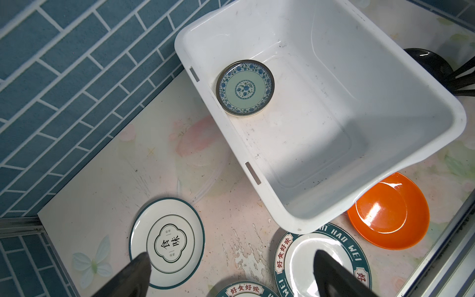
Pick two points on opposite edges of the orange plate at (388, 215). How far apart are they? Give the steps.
Physical size ≈ 14.5 cm
Edges: (366, 239), (421, 192)
Size in pixels = sqrt((421 - 366)^2 + (239 - 192)^2) = 72 px
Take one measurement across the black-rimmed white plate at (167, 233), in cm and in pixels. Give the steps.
Physical size ≈ 18.0 cm
Edges: (143, 209), (192, 274)
Size in pixels = sqrt((192 - 143)^2 + (274 - 209)^2) = 81 px
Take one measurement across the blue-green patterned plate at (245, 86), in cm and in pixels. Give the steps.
Physical size ≈ 14.2 cm
Edges: (233, 63), (257, 112)
Size in pixels = sqrt((257 - 233)^2 + (112 - 63)^2) = 55 px
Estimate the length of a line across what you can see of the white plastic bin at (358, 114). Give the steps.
Physical size ≈ 31.5 cm
Edges: (228, 141), (392, 41)
Size in pixels = sqrt((392 - 228)^2 + (141 - 41)^2) = 192 px
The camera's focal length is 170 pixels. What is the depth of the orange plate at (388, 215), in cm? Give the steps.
Distance from the camera = focal length * physical size / size in pixels = 170 * 14.5 / 72 = 34.2 cm
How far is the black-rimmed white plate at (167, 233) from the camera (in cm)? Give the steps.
Distance from the camera = focal length * physical size / size in pixels = 170 * 18.0 / 81 = 37.8 cm
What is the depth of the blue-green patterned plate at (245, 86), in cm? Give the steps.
Distance from the camera = focal length * physical size / size in pixels = 170 * 14.2 / 55 = 43.9 cm
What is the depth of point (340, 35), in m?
0.334
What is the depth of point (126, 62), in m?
0.388
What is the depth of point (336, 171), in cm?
37.7
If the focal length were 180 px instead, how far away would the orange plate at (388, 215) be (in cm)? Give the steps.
Distance from the camera = focal length * physical size / size in pixels = 180 * 14.5 / 72 = 36.2 cm
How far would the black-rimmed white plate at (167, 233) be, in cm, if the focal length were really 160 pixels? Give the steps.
Distance from the camera = focal length * physical size / size in pixels = 160 * 18.0 / 81 = 35.6 cm
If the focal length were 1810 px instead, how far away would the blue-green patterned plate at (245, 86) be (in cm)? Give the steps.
Distance from the camera = focal length * physical size / size in pixels = 1810 * 14.2 / 55 = 467.3 cm
